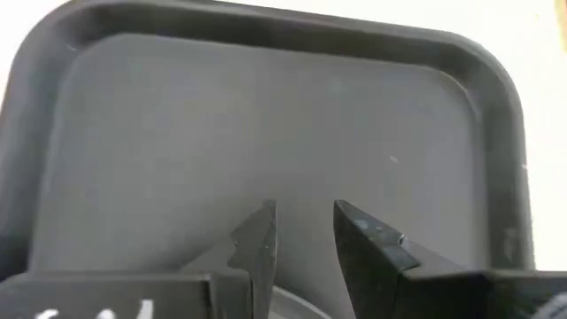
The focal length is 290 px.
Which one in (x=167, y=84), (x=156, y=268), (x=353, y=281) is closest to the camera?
(x=353, y=281)

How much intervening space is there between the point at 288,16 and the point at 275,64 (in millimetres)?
34

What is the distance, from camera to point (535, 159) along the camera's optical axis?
0.226 m

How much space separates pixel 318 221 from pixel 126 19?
195mm

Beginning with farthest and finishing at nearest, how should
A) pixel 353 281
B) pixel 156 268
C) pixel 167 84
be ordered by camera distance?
pixel 167 84, pixel 156 268, pixel 353 281

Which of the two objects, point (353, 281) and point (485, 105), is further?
point (485, 105)

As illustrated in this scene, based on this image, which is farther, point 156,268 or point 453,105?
point 453,105

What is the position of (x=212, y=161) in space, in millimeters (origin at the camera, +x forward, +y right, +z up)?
(200, -48, 0)

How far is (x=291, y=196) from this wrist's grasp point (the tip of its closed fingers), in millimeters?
93

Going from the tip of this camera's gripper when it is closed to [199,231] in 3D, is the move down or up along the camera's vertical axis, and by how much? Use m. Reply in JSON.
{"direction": "down", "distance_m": 0.028}

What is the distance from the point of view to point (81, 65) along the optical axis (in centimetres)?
19.7

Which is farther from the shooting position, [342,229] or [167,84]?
[167,84]

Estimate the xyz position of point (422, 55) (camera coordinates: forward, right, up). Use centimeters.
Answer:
(22.2, 11.0, 8.3)

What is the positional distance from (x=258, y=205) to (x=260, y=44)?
11.9cm

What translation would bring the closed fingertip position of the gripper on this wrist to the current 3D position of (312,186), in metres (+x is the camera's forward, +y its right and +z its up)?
(0.096, 0.012, 0.001)

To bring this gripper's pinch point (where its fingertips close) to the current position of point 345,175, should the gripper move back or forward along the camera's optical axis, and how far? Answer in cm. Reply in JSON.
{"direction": "forward", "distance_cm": 10.0}

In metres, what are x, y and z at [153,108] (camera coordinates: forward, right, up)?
(0.202, -0.090, 0.038)

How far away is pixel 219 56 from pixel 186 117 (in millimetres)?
52

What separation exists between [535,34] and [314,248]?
0.264m

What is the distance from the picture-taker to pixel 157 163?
19.6 cm

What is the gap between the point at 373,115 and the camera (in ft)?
0.716

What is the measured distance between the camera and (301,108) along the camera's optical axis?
0.700 feet

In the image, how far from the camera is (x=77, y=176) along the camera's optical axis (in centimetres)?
18.9

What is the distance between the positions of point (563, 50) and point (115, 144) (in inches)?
14.55

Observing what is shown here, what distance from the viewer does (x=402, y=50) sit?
218 millimetres

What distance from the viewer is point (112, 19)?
0.645 ft

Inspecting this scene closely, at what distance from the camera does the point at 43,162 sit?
186mm
